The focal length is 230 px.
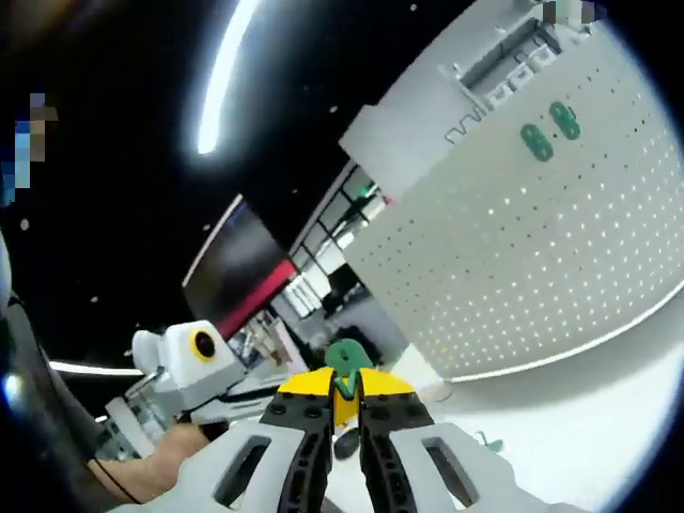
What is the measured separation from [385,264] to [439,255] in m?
0.10

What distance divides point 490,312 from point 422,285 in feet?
0.39

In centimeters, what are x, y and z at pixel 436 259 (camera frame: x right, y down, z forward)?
(13.2, -0.7, 31.3)

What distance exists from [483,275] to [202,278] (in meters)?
0.94

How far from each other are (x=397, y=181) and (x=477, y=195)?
2764 millimetres

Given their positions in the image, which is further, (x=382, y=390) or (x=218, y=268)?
(x=218, y=268)

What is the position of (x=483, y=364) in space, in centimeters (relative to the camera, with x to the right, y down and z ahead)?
(25.8, 18.9, 33.7)

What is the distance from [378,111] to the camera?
2487 mm

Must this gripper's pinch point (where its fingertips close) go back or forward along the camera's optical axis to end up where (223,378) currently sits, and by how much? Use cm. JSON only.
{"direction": "forward", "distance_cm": 1.9}

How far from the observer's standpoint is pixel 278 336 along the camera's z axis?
2.828 ft

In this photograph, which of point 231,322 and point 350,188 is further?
point 350,188

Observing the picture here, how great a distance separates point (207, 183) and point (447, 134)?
114.28 inches

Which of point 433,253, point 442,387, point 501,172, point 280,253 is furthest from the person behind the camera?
point 280,253

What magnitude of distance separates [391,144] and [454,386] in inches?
112.90

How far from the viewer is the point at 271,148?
8.081ft

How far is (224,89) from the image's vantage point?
1044mm

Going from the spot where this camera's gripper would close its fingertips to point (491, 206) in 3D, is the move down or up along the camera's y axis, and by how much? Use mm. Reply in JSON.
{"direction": "up", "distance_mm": 125}

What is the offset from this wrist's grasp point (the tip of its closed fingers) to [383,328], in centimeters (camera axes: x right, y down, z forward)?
(40.5, 67.0, 233.0)

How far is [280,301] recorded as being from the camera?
6163 mm

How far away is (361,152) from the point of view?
112.54 inches

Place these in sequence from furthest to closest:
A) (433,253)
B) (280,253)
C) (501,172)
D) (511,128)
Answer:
1. (280,253)
2. (433,253)
3. (501,172)
4. (511,128)

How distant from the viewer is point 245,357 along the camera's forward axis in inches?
160.02

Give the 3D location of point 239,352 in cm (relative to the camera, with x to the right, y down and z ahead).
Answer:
(-241.1, 200.0, 447.7)

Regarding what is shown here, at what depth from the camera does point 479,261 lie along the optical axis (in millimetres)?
270

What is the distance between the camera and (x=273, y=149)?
8.193 feet

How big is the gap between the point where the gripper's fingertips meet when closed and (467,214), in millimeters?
224

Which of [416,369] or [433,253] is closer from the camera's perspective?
[433,253]
